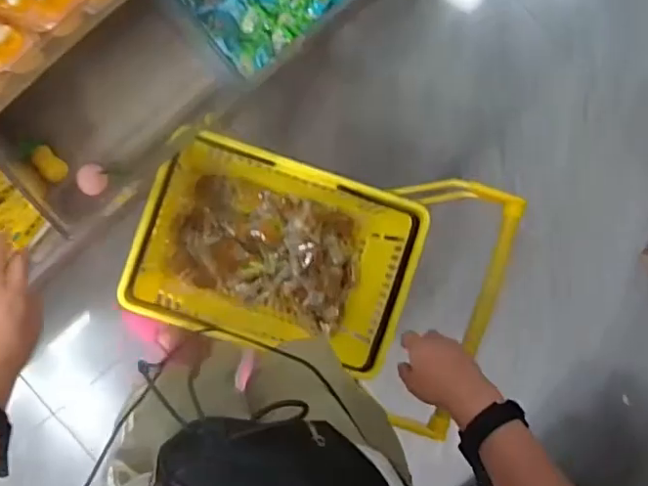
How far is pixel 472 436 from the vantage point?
1.754ft

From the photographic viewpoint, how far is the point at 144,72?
818 millimetres

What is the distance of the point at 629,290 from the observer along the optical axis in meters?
1.428

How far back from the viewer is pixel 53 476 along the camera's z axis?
50.63 inches

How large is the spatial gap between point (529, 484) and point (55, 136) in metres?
0.765

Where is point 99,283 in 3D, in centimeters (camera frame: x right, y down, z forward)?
(-55.0, 11.0, 141.5)

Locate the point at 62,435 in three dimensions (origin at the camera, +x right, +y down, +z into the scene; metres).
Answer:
(-0.600, 0.478, 1.289)

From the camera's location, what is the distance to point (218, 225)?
1.032 metres

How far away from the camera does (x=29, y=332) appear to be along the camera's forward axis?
54.0 centimetres

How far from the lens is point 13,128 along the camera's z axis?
826mm

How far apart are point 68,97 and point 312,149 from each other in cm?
78.7

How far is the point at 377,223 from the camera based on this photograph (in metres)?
1.057

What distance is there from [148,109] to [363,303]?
47.8 cm

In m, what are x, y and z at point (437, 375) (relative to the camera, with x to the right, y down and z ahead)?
(0.116, 0.133, 0.589)

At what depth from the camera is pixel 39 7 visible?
52.5cm
